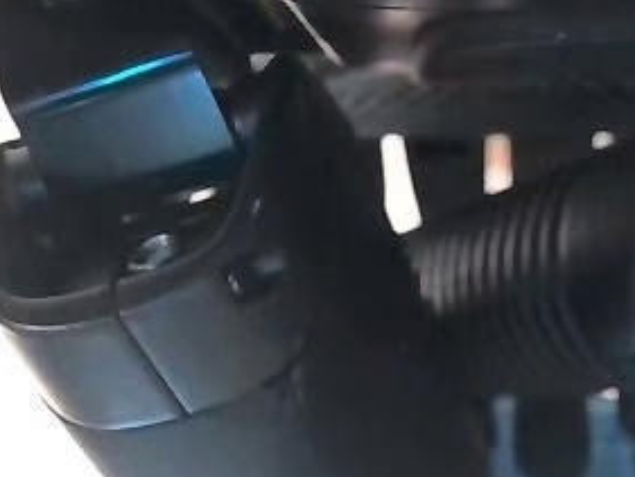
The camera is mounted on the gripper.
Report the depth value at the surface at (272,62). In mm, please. Approx. 63 mm
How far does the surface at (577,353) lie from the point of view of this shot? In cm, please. Approx. 7.3 cm
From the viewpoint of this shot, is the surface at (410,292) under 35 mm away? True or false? False
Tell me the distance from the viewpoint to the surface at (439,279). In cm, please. Approx. 8.5 cm
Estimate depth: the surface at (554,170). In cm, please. Approx. 8.3 cm
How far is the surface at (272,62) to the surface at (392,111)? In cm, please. Approx. 2.4 cm
